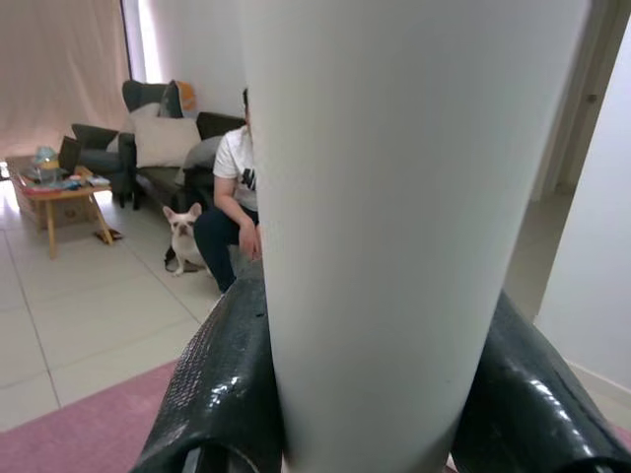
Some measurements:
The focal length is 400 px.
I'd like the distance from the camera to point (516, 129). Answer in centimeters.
about 5 centimeters
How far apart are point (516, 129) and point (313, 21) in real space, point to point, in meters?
about 0.03 meters
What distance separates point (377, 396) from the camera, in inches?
about 2 inches
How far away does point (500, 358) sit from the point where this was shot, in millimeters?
about 60 millimeters
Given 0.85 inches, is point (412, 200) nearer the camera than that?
no
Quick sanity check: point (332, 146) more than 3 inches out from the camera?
no
